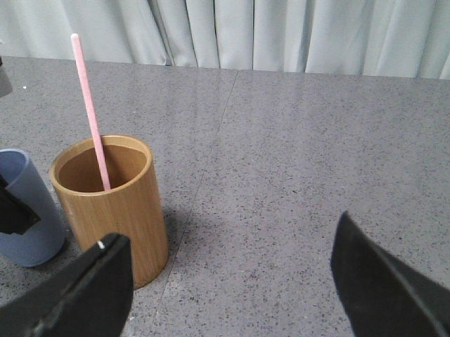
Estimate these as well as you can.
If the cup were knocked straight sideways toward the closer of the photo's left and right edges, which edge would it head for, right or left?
left
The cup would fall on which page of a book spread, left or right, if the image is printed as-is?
left
